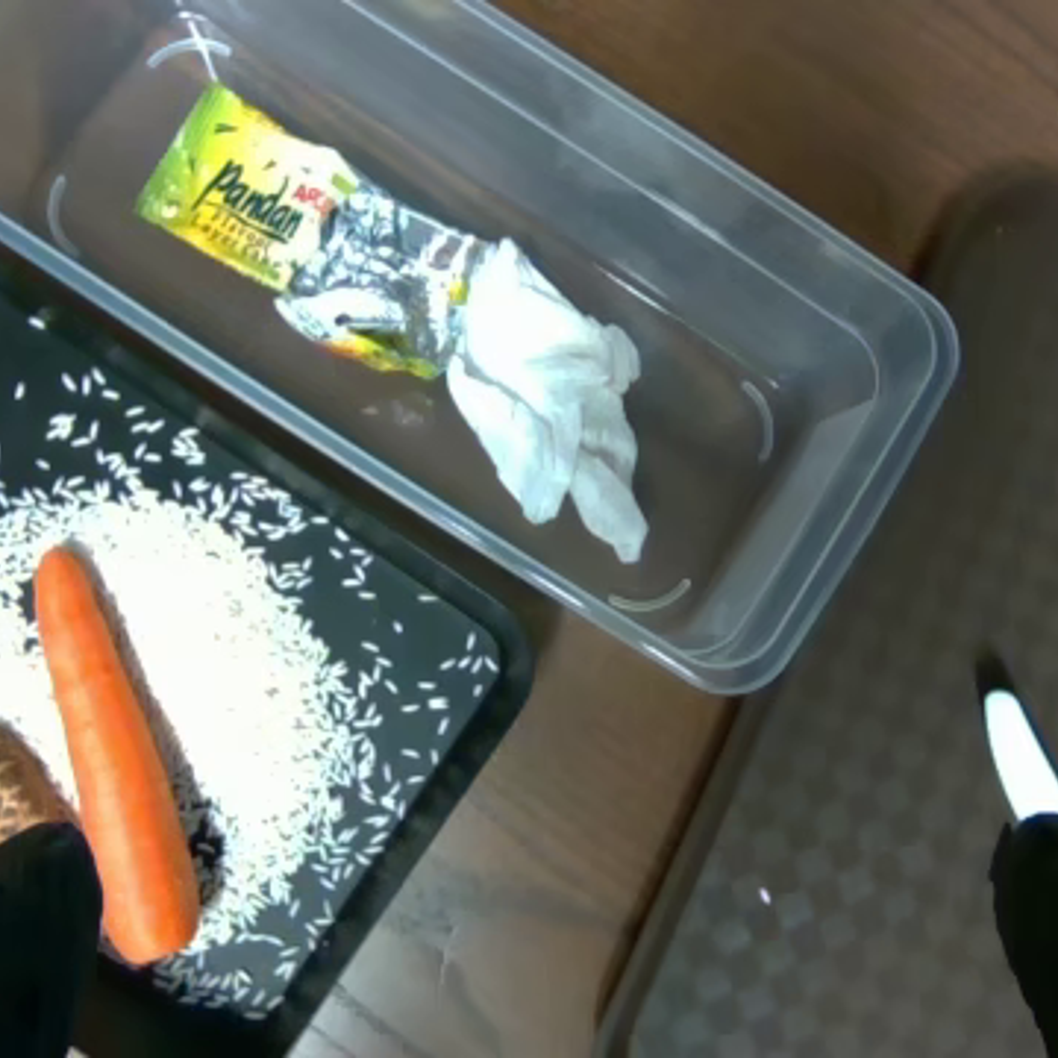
> After a top-bottom mirror of this image, would the carrot sit in the right or left half?
left
> If an object at the centre and the carrot were listed from left to right, would the carrot be listed after or before the centre object?
before
